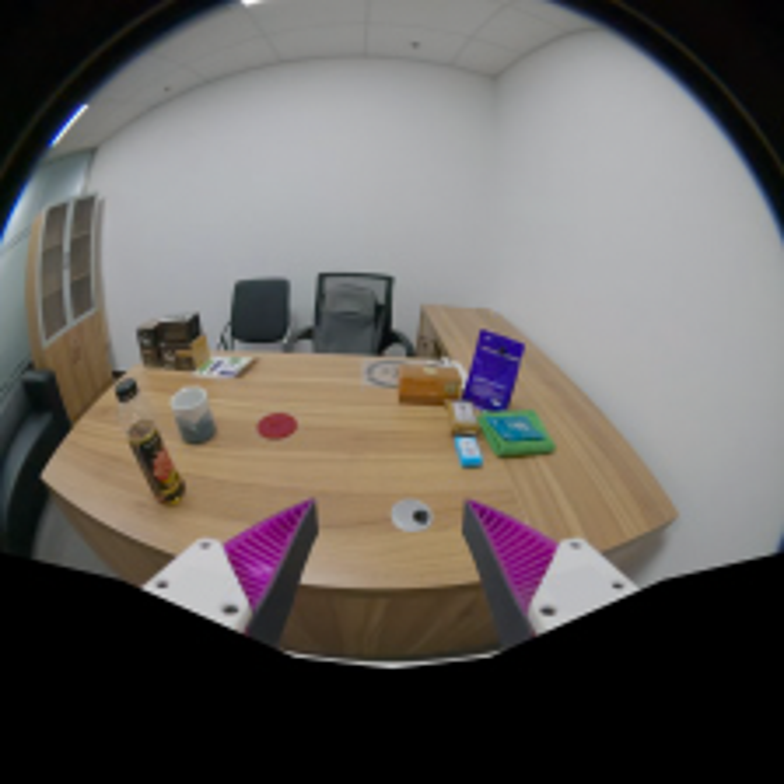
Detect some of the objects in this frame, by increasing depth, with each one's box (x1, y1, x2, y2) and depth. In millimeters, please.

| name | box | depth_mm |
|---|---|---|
| glass bottle | [116, 378, 186, 504] | 327 |
| small blue box | [455, 438, 483, 469] | 582 |
| red round coaster | [259, 413, 298, 438] | 640 |
| green wipes package | [486, 416, 542, 441] | 655 |
| purple package | [462, 329, 525, 410] | 727 |
| black box | [136, 318, 158, 350] | 738 |
| brown tissue box | [399, 364, 462, 406] | 738 |
| black box | [158, 312, 200, 343] | 740 |
| black box | [158, 343, 189, 371] | 770 |
| black box | [140, 346, 161, 368] | 783 |
| mesh office chair | [290, 273, 413, 357] | 1483 |
| mesh office chair | [217, 280, 290, 350] | 1671 |

